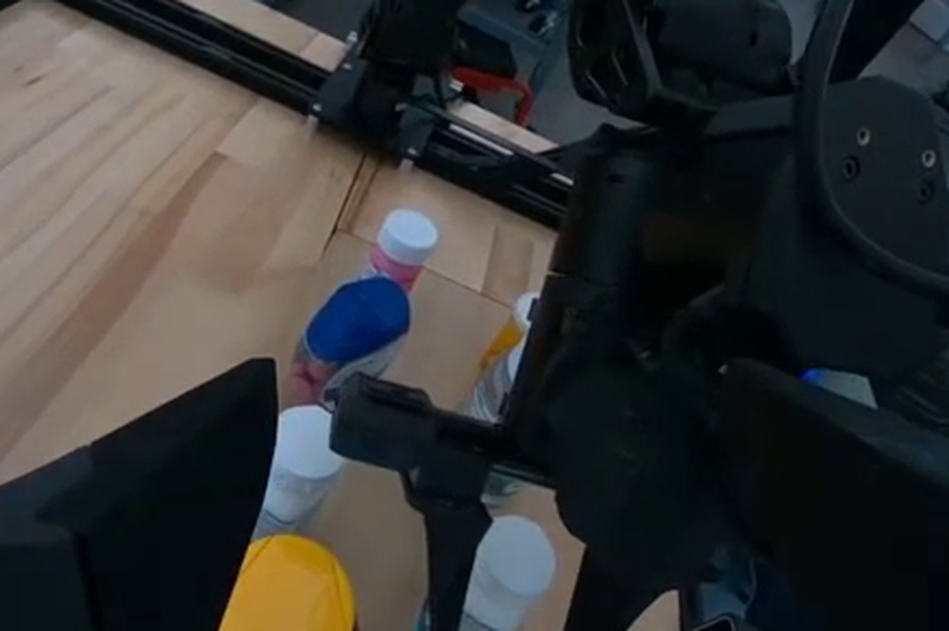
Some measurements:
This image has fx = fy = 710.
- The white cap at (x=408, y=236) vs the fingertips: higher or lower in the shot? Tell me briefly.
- The white cap at (x=408, y=236) is higher in the shot.
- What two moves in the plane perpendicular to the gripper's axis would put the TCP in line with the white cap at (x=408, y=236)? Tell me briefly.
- Shift 3.6 cm left and 8.4 cm down.
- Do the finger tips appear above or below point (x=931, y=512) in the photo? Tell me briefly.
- In the photo, the finger tips are above point (x=931, y=512).
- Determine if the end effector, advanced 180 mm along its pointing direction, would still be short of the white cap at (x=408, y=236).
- yes
